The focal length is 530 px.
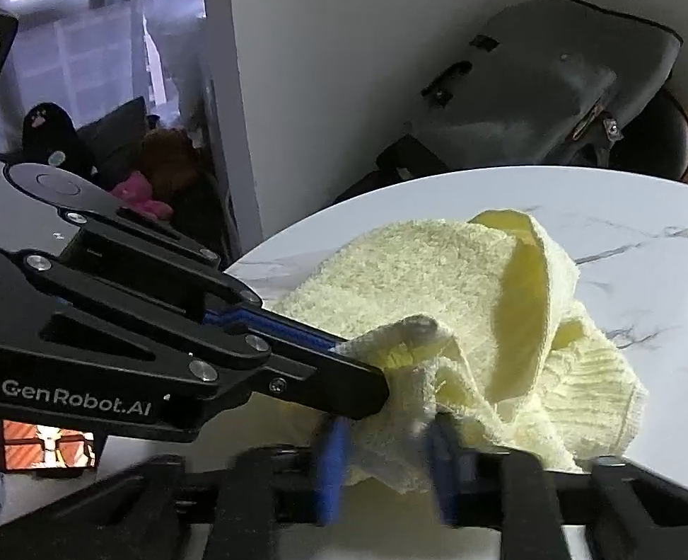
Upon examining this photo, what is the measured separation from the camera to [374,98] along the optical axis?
35.03 inches

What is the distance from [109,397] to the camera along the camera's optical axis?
10.1 centimetres

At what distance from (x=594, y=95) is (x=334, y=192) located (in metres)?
0.492

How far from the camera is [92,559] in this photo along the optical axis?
0.056 metres

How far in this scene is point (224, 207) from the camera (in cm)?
158.6

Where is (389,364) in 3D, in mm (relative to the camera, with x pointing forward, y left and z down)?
(163, -14, 26)

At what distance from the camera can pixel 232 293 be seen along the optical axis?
0.537 ft

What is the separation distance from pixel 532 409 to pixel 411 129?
75.9cm

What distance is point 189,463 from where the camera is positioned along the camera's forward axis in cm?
20.6

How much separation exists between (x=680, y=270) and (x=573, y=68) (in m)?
0.506

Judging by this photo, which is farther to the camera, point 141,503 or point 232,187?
point 232,187

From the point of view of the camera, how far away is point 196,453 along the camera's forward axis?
211 millimetres

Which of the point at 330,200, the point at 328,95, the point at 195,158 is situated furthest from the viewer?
the point at 195,158

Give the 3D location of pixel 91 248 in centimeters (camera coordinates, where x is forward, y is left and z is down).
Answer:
(14.9, 7.8, -1.0)

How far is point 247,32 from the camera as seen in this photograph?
75.1cm

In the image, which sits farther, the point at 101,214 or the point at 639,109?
the point at 639,109

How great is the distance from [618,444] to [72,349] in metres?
0.186

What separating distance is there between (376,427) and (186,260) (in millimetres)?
81

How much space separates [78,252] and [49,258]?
19 mm

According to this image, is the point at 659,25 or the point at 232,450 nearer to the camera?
the point at 232,450

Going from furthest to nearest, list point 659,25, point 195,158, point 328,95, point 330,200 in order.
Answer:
point 195,158
point 330,200
point 328,95
point 659,25

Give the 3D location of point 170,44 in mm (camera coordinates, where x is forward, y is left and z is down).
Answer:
(1718, 651, -862)

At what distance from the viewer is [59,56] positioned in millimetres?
1699
